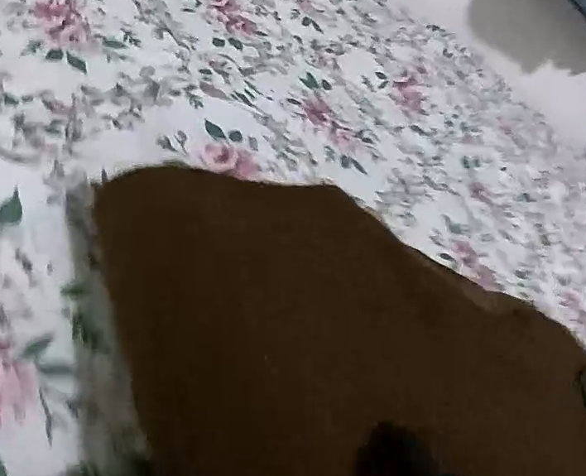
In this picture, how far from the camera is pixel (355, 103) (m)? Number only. 0.309
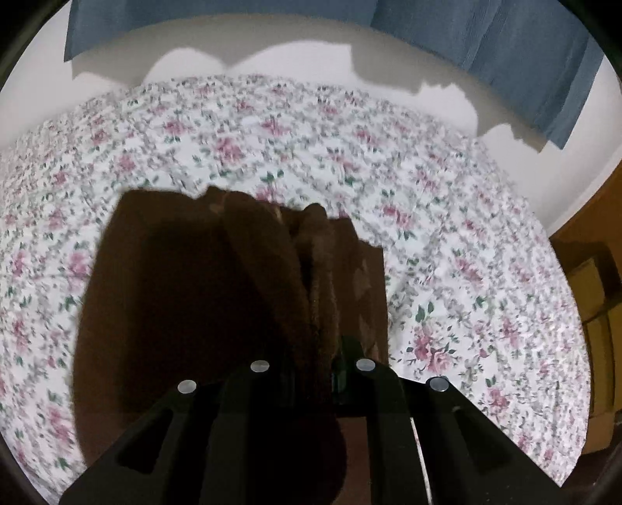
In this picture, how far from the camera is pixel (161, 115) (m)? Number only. 0.272
